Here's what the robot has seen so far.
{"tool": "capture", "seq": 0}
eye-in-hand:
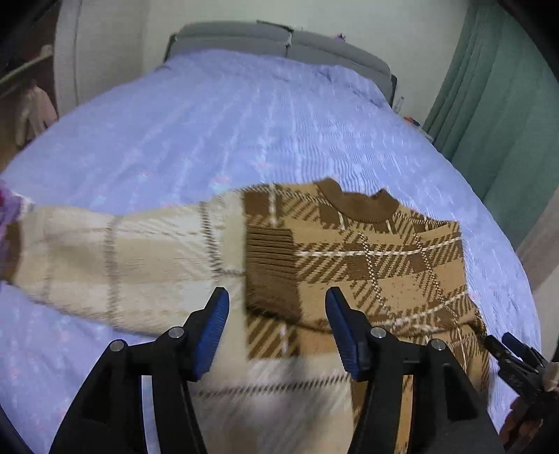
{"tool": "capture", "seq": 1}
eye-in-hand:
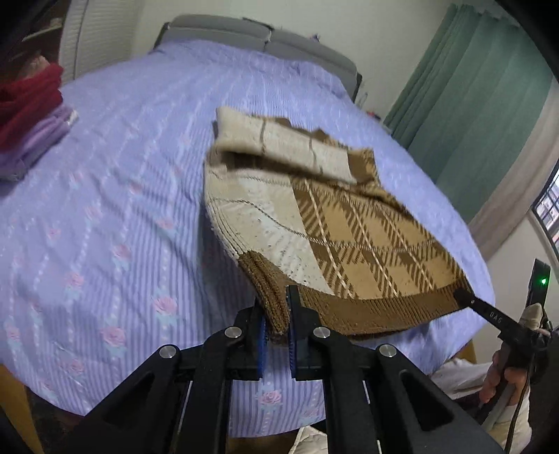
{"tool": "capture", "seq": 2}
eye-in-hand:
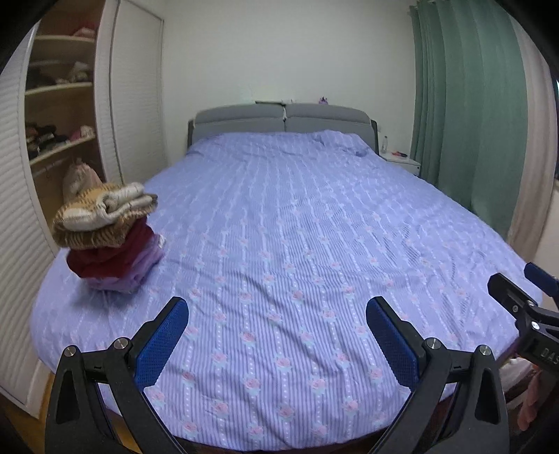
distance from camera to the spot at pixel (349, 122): 181 cm.
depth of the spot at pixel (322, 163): 116 cm.
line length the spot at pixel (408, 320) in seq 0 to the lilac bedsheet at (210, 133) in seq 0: 39 cm.
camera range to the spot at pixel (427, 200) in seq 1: 54 cm.
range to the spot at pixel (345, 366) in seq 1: 6 cm.
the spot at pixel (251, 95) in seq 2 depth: 188 cm.
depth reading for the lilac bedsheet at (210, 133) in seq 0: 33 cm.
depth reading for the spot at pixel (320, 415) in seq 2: 23 cm.
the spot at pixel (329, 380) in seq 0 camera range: 14 cm.
